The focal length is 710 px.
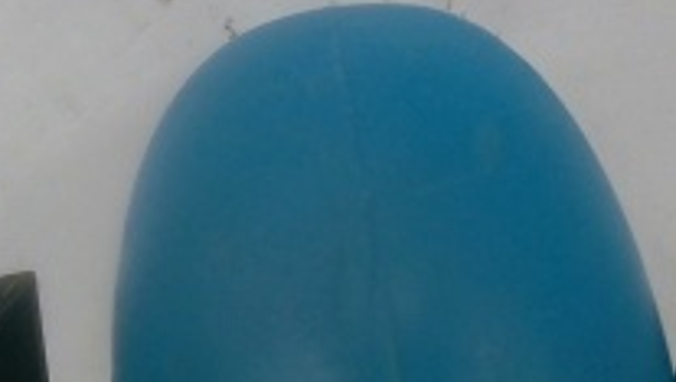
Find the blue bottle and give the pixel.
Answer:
(390,321)

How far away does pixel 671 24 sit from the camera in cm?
23.3

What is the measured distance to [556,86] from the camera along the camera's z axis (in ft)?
0.756

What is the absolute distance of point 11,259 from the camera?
0.224m

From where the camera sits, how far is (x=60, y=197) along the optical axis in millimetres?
223

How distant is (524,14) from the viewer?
227mm

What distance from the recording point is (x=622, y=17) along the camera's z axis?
0.757 feet

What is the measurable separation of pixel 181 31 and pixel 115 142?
4.0 cm

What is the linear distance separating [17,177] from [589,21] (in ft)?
0.608

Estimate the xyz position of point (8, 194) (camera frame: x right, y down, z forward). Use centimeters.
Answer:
(-10.6, 0.1, 22.1)

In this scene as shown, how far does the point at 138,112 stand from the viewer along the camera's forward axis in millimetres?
222

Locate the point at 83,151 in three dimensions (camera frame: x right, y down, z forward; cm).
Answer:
(-8.1, -1.2, 22.2)

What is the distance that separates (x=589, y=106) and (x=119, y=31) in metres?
0.148

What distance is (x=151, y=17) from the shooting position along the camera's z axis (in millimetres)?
219
